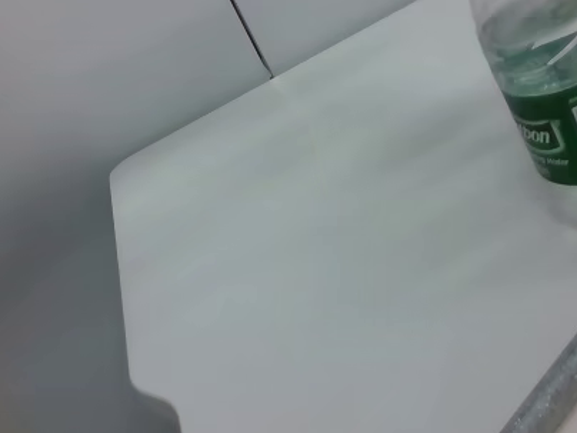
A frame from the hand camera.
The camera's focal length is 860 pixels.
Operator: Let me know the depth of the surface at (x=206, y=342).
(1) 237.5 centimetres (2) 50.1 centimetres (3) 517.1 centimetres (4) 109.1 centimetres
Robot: (2) 50.1 centimetres
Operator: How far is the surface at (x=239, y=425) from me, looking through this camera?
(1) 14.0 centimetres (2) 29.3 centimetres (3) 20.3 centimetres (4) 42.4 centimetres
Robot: (4) 42.4 centimetres
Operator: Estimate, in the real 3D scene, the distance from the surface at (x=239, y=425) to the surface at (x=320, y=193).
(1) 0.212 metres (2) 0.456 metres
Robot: (1) 0.212 metres
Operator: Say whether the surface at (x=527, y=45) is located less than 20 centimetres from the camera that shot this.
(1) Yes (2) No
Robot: (2) No
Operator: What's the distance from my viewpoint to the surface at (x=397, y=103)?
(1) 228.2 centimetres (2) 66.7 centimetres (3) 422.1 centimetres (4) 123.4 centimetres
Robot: (2) 66.7 centimetres
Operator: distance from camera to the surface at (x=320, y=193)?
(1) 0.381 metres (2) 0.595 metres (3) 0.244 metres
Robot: (2) 0.595 metres
